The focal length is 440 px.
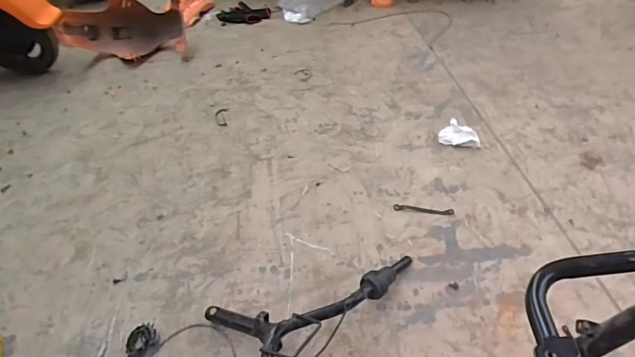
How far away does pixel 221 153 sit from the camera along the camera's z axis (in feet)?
4.048

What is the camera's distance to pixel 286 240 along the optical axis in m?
0.991

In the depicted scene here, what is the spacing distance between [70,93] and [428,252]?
1.317 metres

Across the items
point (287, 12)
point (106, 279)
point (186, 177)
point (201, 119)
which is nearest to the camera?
point (106, 279)

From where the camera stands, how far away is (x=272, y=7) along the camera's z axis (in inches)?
76.00

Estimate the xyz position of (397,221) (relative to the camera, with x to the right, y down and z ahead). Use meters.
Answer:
(0.182, 0.096, 0.999)

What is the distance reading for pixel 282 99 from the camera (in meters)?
1.410

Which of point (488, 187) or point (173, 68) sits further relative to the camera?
point (173, 68)

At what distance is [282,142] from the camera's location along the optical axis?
4.077ft

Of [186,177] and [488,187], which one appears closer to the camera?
[488,187]

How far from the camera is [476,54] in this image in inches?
58.99

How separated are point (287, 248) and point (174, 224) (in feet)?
0.914

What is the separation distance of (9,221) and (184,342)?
596 mm

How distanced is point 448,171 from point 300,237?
409mm

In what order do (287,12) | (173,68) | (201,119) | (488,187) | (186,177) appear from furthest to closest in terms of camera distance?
1. (287,12)
2. (173,68)
3. (201,119)
4. (186,177)
5. (488,187)

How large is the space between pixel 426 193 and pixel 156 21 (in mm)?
1267

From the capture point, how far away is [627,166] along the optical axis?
3.442 feet

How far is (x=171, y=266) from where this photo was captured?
3.154ft

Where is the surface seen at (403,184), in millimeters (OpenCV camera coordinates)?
(211, 14, 1080)

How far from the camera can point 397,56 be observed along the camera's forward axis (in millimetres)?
1550

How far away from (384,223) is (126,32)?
135.7 centimetres

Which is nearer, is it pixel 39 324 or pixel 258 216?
pixel 39 324

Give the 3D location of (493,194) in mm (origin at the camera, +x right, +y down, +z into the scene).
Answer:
(414, 38, 1026)
